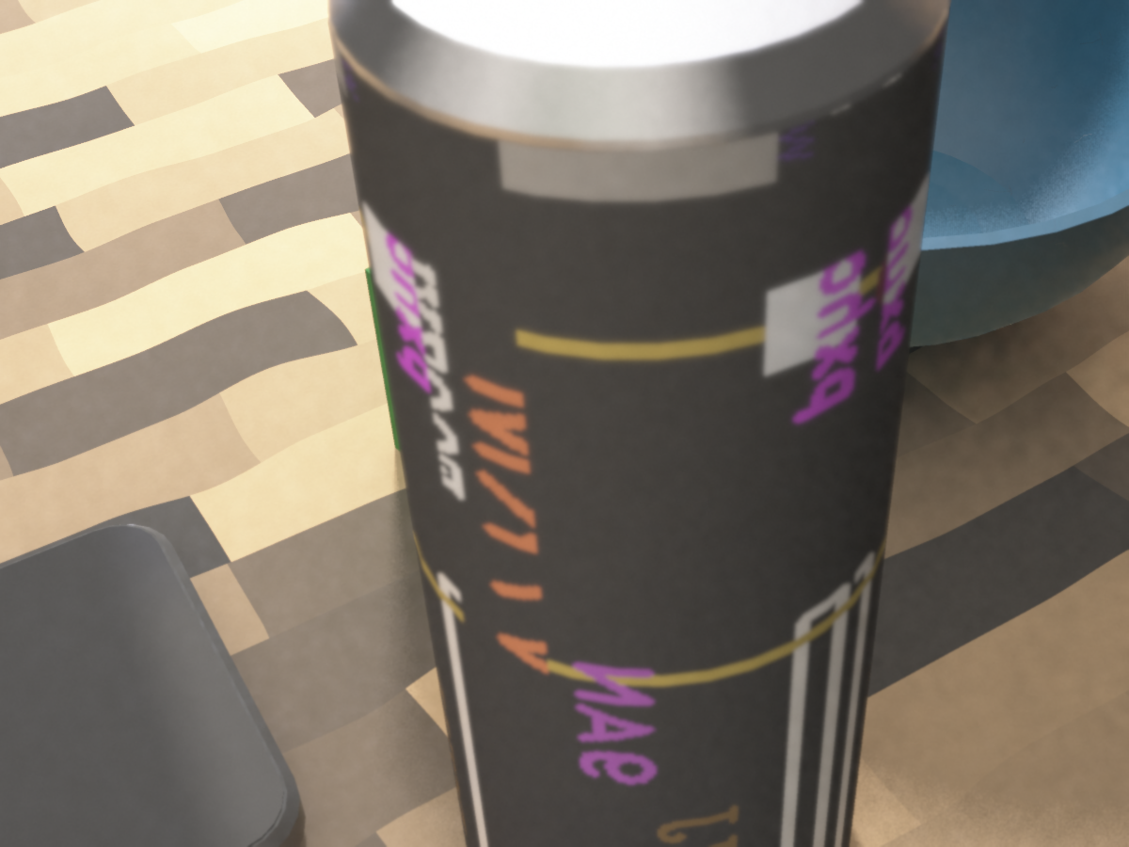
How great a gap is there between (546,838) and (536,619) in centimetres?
4.0

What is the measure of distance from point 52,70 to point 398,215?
28.4 centimetres

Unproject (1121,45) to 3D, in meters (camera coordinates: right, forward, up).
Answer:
(0.107, 0.314, 0.073)

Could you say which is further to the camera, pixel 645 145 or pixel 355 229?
pixel 355 229

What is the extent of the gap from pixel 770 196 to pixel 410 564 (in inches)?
6.01

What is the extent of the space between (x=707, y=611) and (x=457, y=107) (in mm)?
58

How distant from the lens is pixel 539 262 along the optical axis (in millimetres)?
130

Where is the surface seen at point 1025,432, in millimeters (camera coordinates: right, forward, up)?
(80, 282, -2)

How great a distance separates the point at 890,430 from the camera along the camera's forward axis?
0.523ft

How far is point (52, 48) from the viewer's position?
398 millimetres

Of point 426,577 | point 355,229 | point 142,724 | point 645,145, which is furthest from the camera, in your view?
point 355,229

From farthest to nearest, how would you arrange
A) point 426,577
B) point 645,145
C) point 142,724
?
point 142,724
point 426,577
point 645,145

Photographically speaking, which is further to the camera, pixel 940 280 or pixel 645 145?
pixel 940 280

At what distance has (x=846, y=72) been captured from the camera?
0.405 ft

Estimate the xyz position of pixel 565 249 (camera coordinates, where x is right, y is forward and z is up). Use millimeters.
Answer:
(0, 128, 14)

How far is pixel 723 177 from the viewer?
12.3 cm

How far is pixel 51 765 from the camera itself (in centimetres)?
23.1

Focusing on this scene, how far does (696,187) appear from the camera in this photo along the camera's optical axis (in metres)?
0.123

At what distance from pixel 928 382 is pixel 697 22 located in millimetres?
179

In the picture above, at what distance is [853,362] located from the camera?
14.4 cm

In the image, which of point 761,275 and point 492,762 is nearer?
point 761,275

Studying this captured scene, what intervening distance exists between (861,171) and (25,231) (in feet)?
0.832

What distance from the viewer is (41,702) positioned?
23.9 centimetres
